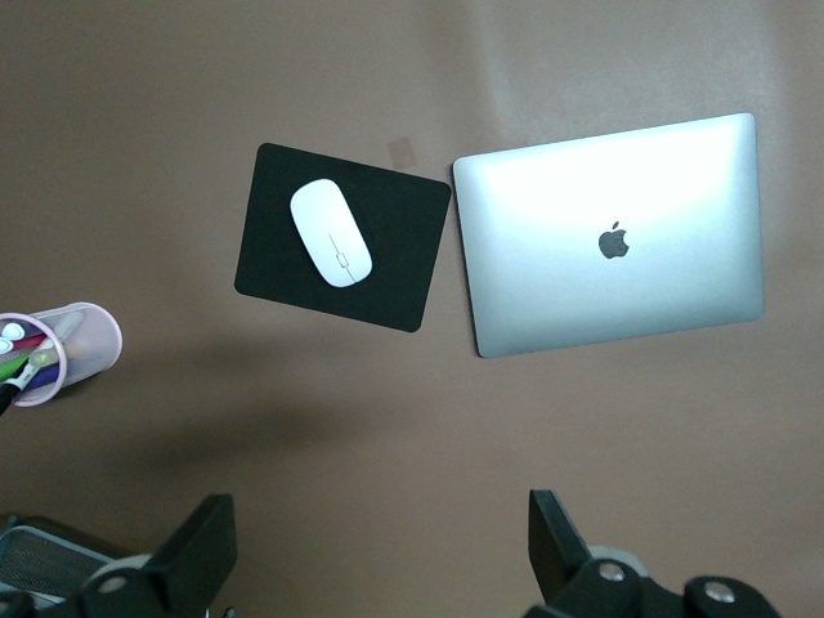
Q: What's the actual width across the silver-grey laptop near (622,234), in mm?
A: Close to 208mm.
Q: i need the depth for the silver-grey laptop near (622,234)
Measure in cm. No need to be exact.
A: 51cm or so.
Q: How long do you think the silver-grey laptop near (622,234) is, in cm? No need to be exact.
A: around 30cm
